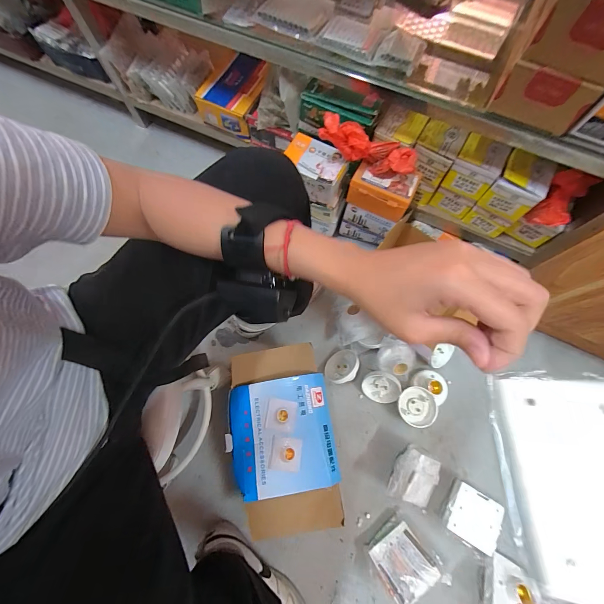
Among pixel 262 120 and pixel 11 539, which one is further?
pixel 262 120

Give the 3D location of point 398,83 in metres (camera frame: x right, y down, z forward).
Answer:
(0.152, -0.346, 0.447)

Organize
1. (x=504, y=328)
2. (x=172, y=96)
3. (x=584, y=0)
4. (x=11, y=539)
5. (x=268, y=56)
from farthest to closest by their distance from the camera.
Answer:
(x=172, y=96) > (x=268, y=56) > (x=584, y=0) > (x=11, y=539) > (x=504, y=328)

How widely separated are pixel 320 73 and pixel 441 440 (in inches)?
29.13

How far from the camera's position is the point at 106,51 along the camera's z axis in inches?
24.13

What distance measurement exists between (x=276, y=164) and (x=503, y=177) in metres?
0.440

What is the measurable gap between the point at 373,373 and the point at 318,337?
151 millimetres

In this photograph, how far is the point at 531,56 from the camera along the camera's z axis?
14.05 inches

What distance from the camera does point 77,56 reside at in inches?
26.12

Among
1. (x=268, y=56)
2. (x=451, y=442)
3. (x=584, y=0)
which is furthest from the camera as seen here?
(x=451, y=442)

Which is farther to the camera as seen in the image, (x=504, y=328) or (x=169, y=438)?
(x=169, y=438)

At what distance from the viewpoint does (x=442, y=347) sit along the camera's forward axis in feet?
2.034

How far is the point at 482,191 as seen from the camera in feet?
1.777

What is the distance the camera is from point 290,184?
12.88 inches

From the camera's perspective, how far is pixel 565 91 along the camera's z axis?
0.365 metres

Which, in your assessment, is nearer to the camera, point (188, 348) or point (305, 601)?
point (188, 348)

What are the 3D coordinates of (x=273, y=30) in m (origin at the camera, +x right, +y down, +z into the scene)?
(-0.048, -0.456, 0.473)

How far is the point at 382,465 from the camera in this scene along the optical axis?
0.576m

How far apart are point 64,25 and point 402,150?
0.856 m

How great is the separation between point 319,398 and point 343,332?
171 millimetres

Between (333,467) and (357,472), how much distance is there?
12.3cm

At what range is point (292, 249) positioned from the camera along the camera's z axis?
0.671ft

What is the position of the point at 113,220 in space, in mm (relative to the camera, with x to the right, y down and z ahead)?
(-155, -67, 233)
